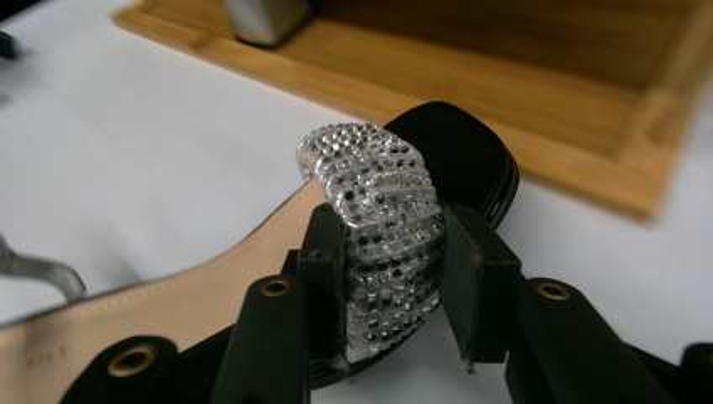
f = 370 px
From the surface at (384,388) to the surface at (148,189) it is 17.8 centimetres.
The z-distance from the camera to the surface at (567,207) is 15.9 centimetres.
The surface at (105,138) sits 26.0 centimetres from the camera.
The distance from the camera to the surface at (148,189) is 22.0 centimetres.
